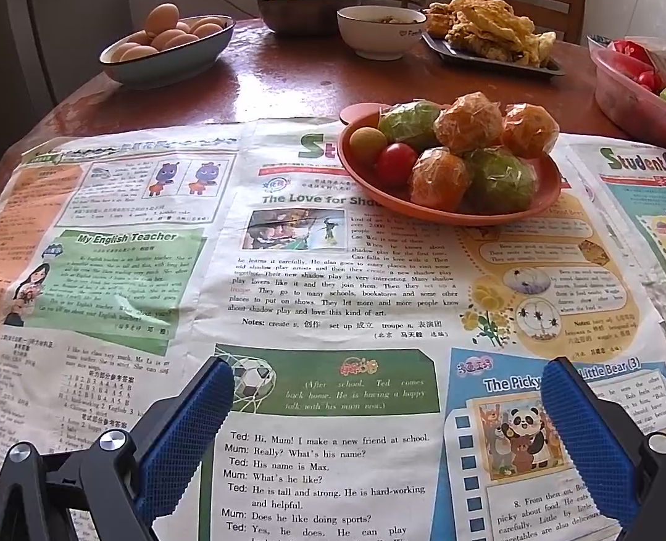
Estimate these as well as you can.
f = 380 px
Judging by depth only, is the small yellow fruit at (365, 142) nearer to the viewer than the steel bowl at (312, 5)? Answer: yes
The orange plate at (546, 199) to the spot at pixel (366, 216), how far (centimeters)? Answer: I'd say 11.9 centimeters.
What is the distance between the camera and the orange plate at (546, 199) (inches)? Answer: Roughly 8.5 inches.
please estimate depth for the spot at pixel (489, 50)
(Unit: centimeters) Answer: About 43.3 centimeters.
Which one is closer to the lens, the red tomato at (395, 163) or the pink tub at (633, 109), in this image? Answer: The red tomato is closest.
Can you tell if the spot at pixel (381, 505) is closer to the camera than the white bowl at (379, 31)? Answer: yes
